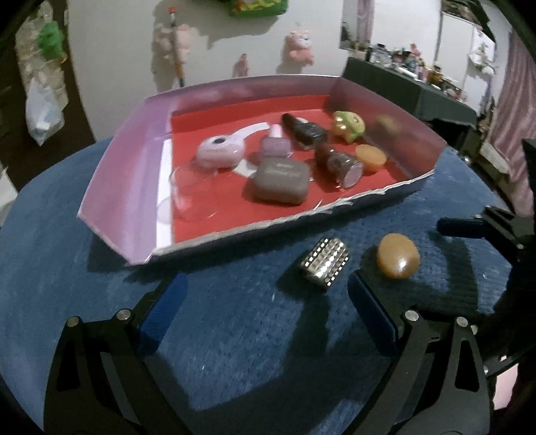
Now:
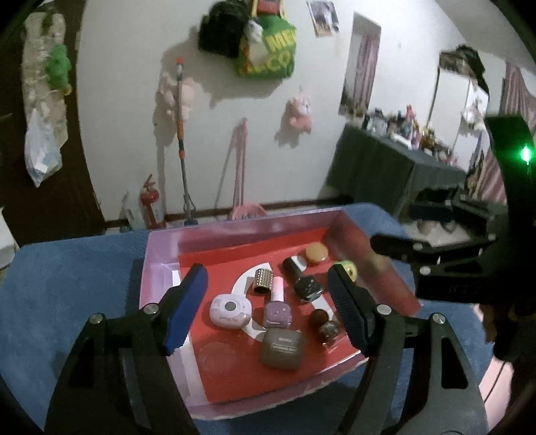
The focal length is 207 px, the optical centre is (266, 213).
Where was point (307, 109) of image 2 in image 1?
[306, 42]
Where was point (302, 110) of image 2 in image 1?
[301, 43]
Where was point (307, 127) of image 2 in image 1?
[309, 59]
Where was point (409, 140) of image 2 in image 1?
[415, 73]
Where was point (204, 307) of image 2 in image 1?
[191, 158]
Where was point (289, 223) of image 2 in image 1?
[285, 85]
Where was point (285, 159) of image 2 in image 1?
hidden
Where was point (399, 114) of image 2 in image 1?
[403, 50]
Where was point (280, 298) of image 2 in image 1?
[278, 136]
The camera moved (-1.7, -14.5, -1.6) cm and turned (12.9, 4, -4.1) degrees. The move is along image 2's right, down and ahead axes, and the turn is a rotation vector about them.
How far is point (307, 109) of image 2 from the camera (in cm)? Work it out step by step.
Same point in image 1: (306, 42)
Lens distortion: too large to triangulate
Depth ≈ 114.8 cm
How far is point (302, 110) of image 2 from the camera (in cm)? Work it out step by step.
Same point in image 1: (301, 43)
Lens distortion: too large to triangulate
Depth ≈ 114.2 cm
